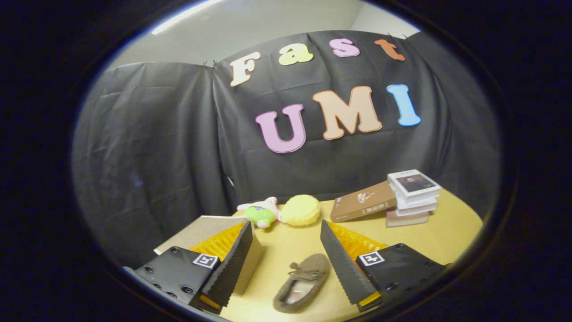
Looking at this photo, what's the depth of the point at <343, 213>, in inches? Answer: 19.9 inches
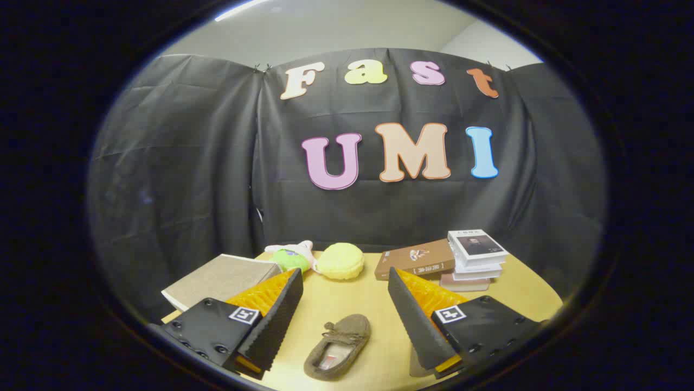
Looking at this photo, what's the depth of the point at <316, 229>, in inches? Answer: 38.6 inches
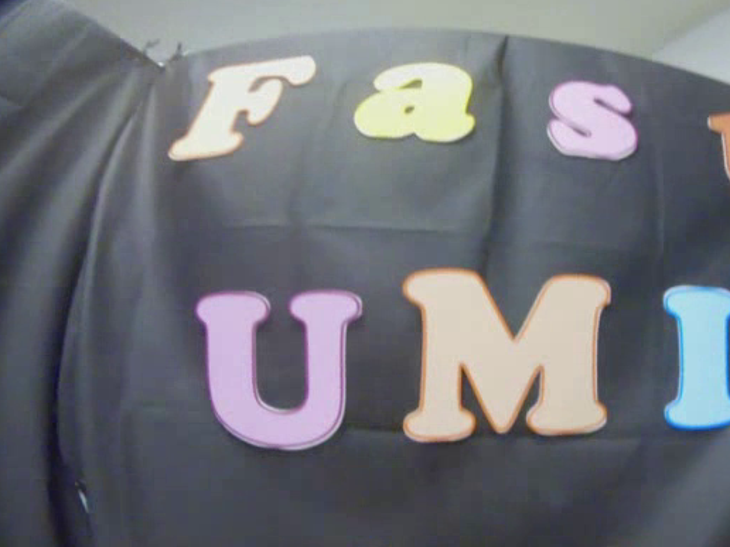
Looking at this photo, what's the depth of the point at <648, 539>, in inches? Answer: 23.7 inches
